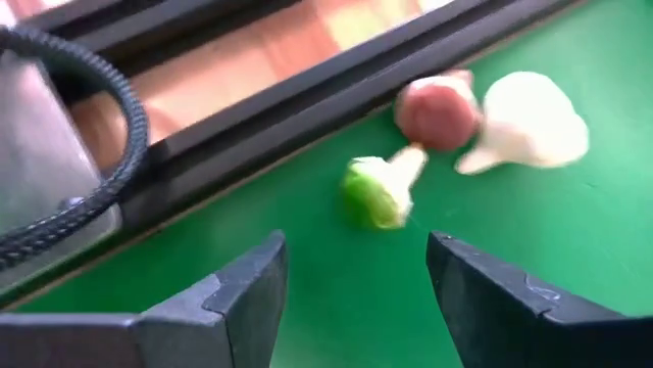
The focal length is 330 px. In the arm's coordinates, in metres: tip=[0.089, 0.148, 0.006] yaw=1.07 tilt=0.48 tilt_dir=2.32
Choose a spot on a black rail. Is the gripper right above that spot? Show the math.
Black rail: at (305, 102)
Where the gripper would land: (345, 241)
Error right in the picture ≈ -0.018 m
Error up in the picture ≈ 0.051 m
Picture right, in the arm's axes = (cos(yaw), sin(yaw)) = (cos(1.07), sin(1.07)) = (0.480, 0.877)
Picture up, in the arm's axes = (-sin(yaw), cos(yaw)) = (-0.877, 0.480)
Move = error right × picture right + error up × picture up = -0.018 × (0.480, 0.877) + 0.051 × (-0.877, 0.480) = (-0.053, 0.009) m
New position = tip + move = (0.089, 0.148) + (-0.053, 0.009) = (0.036, 0.157) m
Length of the move = √((-0.053)² + 0.009²) = 0.054 m
Lined up (within 0.02 m)? 0.054 ≥ 0.02, so no
